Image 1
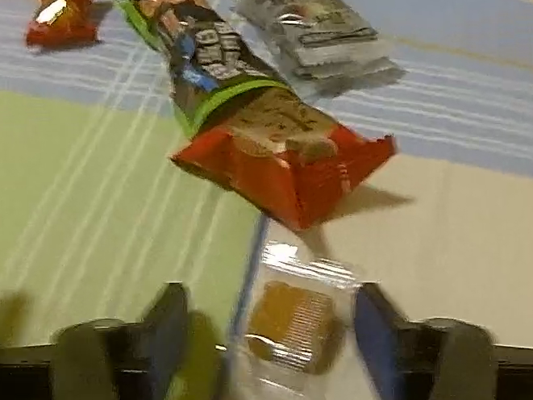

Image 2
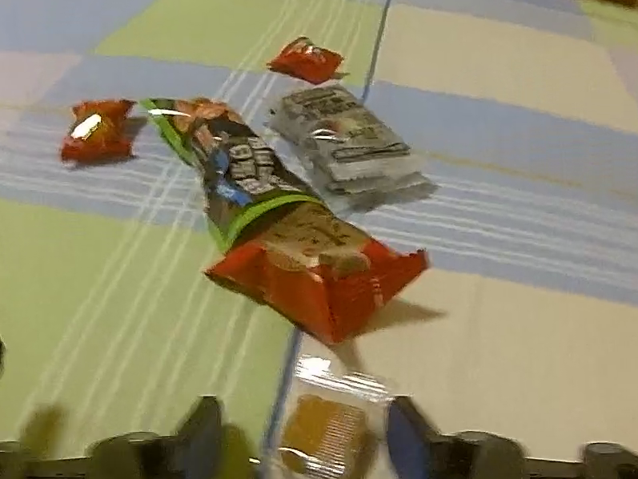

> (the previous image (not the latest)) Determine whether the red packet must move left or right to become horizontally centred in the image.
right
